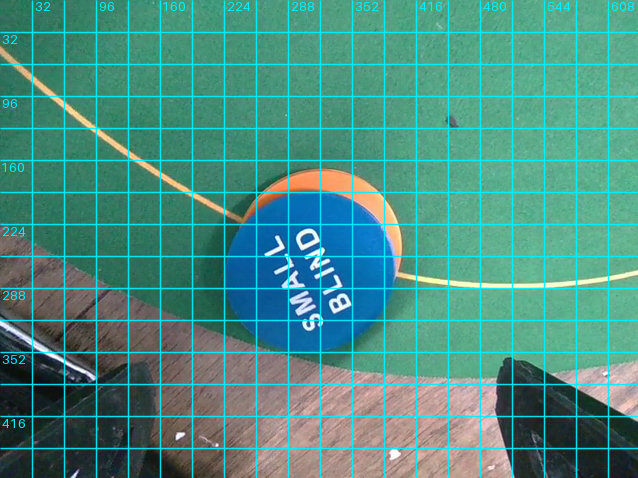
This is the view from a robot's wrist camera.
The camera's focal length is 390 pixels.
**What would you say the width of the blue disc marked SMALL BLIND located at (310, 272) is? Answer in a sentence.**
I'd estimate 4.8 centimetres.

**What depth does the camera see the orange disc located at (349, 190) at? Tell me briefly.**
About 11.0 centimetres from the camera.

